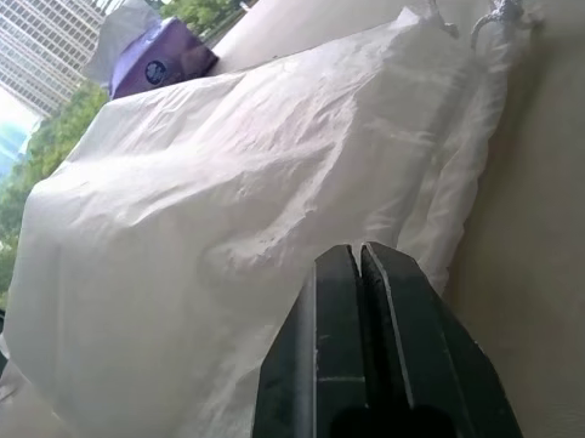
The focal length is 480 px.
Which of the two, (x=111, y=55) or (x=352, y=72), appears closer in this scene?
(x=352, y=72)

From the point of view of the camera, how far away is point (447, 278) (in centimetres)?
11.2

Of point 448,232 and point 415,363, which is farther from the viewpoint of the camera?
point 448,232

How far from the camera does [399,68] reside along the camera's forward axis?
0.484 ft

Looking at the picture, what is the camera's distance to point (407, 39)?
154 mm

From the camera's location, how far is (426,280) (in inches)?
3.20

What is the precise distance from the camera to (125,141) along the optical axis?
0.232 m

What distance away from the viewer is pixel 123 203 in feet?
0.552

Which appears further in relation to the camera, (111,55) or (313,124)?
(111,55)

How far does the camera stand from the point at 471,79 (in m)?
0.144

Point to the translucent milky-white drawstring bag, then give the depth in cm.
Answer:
(229, 216), 13.9 cm

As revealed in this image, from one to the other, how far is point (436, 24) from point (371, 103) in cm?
4.1

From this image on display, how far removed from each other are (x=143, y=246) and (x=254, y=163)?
42mm

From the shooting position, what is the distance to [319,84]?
0.542 feet

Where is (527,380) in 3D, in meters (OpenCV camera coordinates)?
(0.045, 0.031, 0.089)

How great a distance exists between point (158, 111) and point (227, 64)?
22.5 cm

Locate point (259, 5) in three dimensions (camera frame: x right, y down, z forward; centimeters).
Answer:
(-3.4, -22.4, 50.8)
